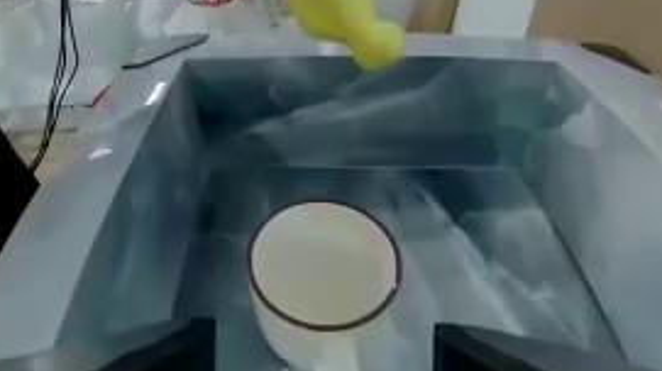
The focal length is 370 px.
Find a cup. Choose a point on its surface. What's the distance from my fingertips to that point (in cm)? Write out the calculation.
Where the fingertips would meet: pixel (304, 326), depth ≈ 10.7 cm
Cup: pixel (323, 264), depth ≈ 18.0 cm
Ahead = object depth - fingertip depth = 18.0 - 10.7 = 7.3 cm
Right of the fingertips ≈ 0.5 cm
Down from the fingertips ≈ 0.3 cm
Total distance = √(ahead² + right² + down²) = √(7.3² + 0.5² + 0.3²) = 7.3 cm
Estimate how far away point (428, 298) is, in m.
0.268
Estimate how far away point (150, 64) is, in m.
0.278
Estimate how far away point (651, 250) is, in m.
0.209
